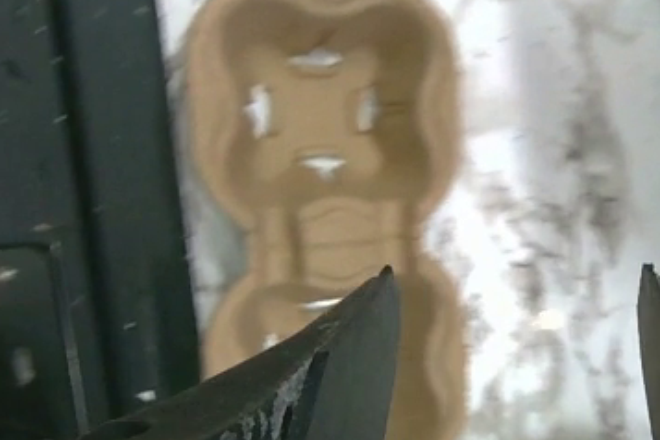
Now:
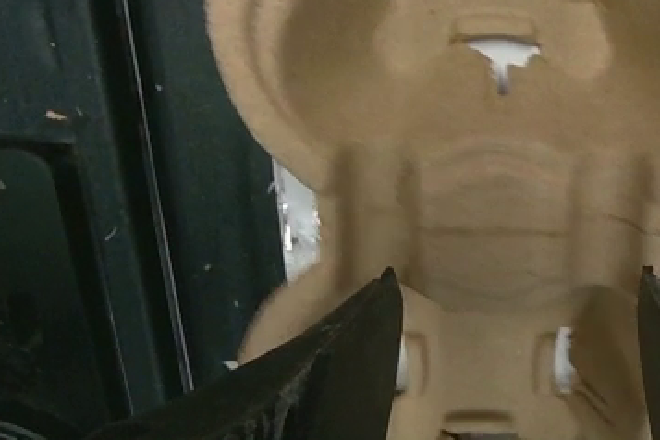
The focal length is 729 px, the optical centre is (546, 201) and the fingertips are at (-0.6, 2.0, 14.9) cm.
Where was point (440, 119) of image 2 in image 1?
[301, 193]
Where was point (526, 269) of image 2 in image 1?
[357, 263]
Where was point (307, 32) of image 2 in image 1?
[235, 155]
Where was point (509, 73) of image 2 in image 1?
[330, 172]
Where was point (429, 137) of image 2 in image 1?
[299, 201]
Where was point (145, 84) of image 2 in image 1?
[93, 206]
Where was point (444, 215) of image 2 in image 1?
[315, 238]
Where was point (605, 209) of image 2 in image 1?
[392, 232]
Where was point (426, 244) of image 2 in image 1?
[306, 255]
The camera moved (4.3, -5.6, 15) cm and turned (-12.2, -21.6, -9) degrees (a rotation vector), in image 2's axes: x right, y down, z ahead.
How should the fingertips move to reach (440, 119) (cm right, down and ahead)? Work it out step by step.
Same point in image 1: (301, 193)
Lens distortion: small
Corrected for the turn = (301, 193) rotated by (12.2, 21.6, 9) degrees = (598, 22)
Shift in x = 598 - 440 = 158 px
Pixels from centre = 598 - 546 = 52 px
Depth = (focal length * move right - pixels from centre * move ahead) / shift = (729 * 4.3 - 52 * 15) / 158 = (3134.7 - 780) / 158 = 2354.7 / 158 = 14.9 cm
Right of the camera = (x - centre x) * depth / focal length = (440 - 546) * 14.9 / 729 = -2.2 cm
Down from the camera = (y - centre y) * depth / focal length = (119 - 201) * 14.9 / 729 = -1.7 cm
Offset = (right, down, depth) - fingertips = (-2.2, -1.7, 14.9) - (-0.6, 2.0, 14.9) = (-1.6, -3.7, 0.0) cm
Is that point where the fingertips would close? no
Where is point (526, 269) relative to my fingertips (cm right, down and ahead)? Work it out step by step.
Same point in image 1: (357, 263)
Lens distortion: small
Corrected for the turn = (357, 263) rotated by (12.2, 21.6, 9) degrees = (641, 98)
Shift in y = 98 - 269 = -171 px
Pixels from centre = 98 - 201 = -103 px
Depth = (focal length * move down - pixels from centre * move ahead) / shift = (729 * (-5.6) - (-103) * 15) / (-171) = (-4082.4 - (-1545)) / (-171) = -2537.4 / (-171) = 14.8 cm
Right of the camera = (x - centre x) * depth / focal length = (526 - 546) * 14.8 / 729 = -0.4 cm
Down from the camera = (y - centre y) * depth / focal length = (269 - 201) * 14.8 / 729 = 1.4 cm
Offset = (right, down, depth) - fingertips = (-0.4, 1.4, 14.8) - (-0.6, 2.0, 14.9) = (0.2, -0.6, -0.1) cm
Is that point where the fingertips would close? yes
